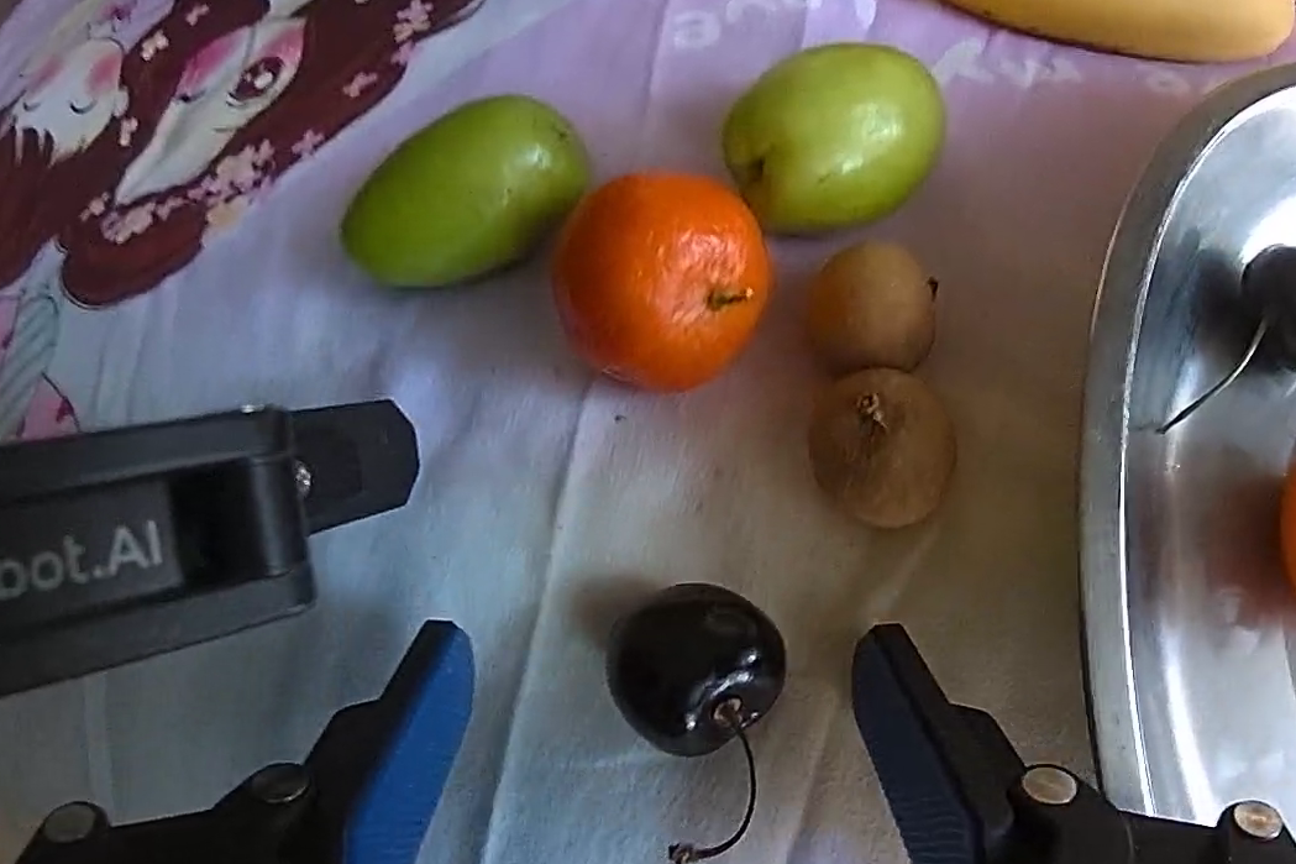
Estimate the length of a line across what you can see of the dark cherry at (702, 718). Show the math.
Real size ≈ 2.2 cm
Opposite edges: (643, 740), (782, 690)
Size in pixels = √((782 − 643)² + (740 − 690)²) = 148 px
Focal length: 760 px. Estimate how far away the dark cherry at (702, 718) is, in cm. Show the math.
Distance = focal length × real size ÷ size in pixels = 760 × 2.2 ÷ 148 = 11.3 cm
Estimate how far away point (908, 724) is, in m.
0.087
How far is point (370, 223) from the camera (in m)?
0.146
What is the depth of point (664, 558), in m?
0.132
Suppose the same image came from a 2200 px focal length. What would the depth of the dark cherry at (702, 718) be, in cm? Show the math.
Distance = focal length × real size ÷ size in pixels = 2200 × 2.2 ÷ 148 = 32.7 cm
